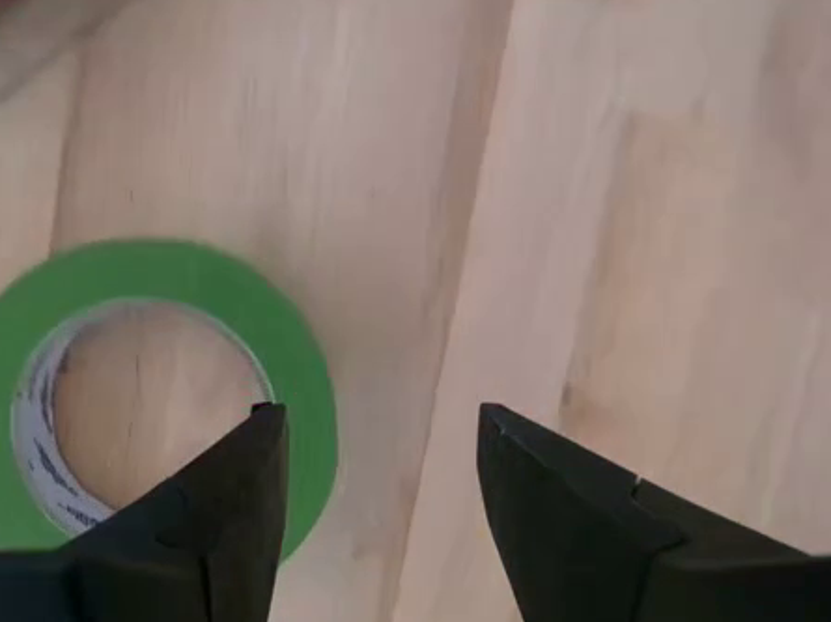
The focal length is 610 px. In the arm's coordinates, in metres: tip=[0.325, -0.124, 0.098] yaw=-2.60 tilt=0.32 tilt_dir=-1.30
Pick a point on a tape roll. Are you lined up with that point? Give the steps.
Tape roll: at (34, 508)
Where the gripper would land: (336, 371)
Offset right in the picture ≈ -0.096 m
Offset up in the picture ≈ -0.039 m
Picture right, in the arm's axes = (cos(yaw), sin(yaw)) = (cos(-2.60), sin(-2.60)) = (-0.857, -0.516)
Picture up, in the arm's axes = (-sin(yaw), cos(yaw)) = (0.516, -0.857)
Move = offset right × picture right + offset up × picture up = -0.096 × (-0.857, -0.516) + (-0.039) × (0.516, -0.857) = (0.062, 0.083) m
New position = tip + move = (0.325, -0.124) + (0.062, 0.083) = (0.387, -0.041) m
Length of the move = √(0.062² + 0.083²) = 0.104 m
Lined up (within 0.02 m)? 0.104 ≥ 0.02, so no
